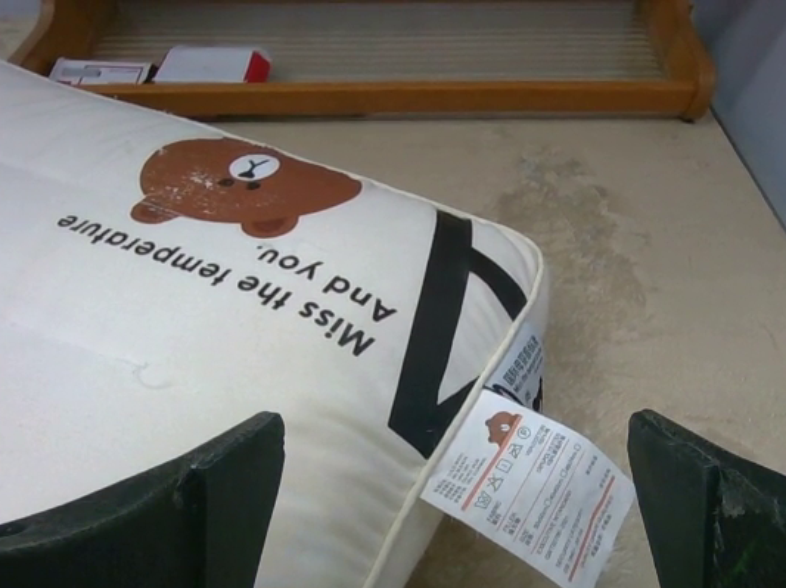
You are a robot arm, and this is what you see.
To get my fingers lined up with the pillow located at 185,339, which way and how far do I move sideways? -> Left by 9.1 cm
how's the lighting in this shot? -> fairly even, a bit dull
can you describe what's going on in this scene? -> a white cushion with a brown cartoon bear and some black lettering lies on a beige surface, with a printed care tag sticking out from its edge. behind it there's a wooden frame or shelf with a couple of small red and white boxes on it. two dark gripper fingers show at the bottom corners.
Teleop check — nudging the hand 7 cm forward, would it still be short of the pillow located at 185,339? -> No
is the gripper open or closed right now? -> it's open
